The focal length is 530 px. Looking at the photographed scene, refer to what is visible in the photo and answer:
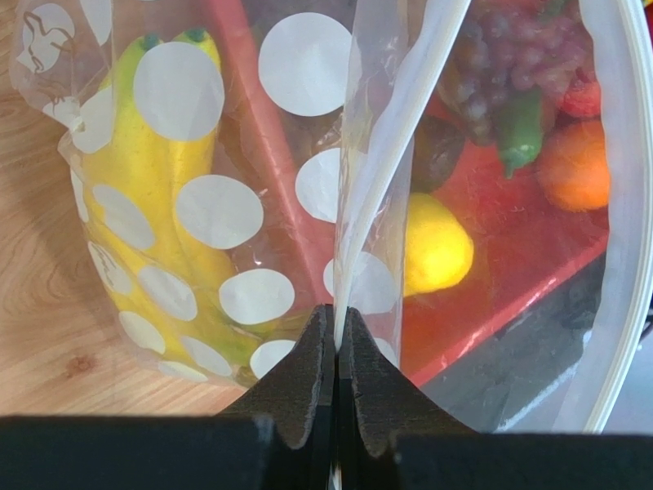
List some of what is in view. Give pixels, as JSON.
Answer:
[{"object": "white zipper strip", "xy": [400, 136]}]

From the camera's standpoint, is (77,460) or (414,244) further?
(414,244)

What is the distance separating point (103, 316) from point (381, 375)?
25.2 cm

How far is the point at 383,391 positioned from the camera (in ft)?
0.29

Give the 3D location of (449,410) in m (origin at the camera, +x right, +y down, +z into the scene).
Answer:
(0.111, 0.150, 0.475)

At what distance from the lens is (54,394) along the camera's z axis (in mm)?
301

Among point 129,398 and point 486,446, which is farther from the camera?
point 129,398

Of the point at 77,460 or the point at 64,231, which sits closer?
the point at 77,460

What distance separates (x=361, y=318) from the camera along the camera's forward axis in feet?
0.43

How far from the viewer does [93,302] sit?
302 millimetres

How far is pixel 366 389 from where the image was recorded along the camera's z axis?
8.8cm

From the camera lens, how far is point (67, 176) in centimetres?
28.0

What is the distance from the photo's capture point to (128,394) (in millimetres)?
324

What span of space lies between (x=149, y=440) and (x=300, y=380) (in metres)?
0.06

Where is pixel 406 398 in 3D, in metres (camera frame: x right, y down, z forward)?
(0.013, 0.025, 0.085)

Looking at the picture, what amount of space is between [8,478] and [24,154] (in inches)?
10.94

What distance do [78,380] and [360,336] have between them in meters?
0.25

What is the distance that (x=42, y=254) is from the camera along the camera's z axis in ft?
0.93
